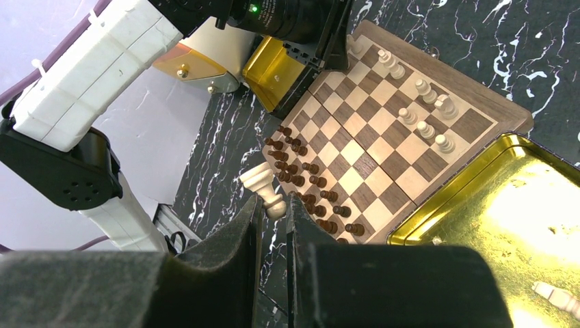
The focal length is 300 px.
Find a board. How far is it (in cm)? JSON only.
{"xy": [343, 119], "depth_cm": 44.6}
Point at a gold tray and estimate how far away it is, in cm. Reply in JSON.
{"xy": [502, 211], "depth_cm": 30.0}
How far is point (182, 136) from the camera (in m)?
0.854
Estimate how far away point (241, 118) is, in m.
0.684
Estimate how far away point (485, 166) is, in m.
0.305
